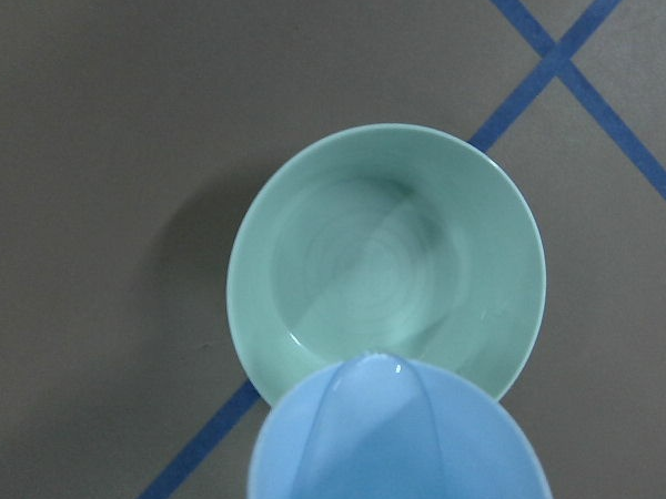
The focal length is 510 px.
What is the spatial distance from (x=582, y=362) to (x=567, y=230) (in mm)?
66

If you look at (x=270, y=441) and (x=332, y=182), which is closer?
(x=270, y=441)

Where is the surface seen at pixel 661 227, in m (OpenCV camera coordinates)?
(0.162, -0.011, 0.251)

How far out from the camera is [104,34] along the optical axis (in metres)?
0.20

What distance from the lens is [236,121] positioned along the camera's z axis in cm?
21.6

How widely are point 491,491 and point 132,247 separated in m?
0.16

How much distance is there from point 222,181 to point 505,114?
0.13m

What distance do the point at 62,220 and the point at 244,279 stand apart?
0.08 meters

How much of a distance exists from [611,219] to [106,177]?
0.23m

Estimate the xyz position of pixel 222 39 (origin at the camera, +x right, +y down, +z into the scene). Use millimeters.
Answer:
(-46, -87, 212)

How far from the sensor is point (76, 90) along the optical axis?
0.20m

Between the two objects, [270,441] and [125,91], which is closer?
[270,441]

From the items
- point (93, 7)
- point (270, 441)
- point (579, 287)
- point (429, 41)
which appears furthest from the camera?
point (579, 287)

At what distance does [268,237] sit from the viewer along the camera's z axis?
206 millimetres

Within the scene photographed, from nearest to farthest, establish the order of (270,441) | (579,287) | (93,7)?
(270,441)
(93,7)
(579,287)

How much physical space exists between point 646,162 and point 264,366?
8.10 inches

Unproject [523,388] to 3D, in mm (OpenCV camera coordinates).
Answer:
(92, 67, 247)

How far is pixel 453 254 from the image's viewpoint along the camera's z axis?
229 mm

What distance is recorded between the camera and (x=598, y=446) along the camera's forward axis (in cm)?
25.7

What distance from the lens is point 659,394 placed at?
260mm

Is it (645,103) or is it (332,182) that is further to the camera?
(645,103)

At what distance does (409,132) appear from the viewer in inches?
7.10

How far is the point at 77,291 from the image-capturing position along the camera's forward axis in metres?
0.21
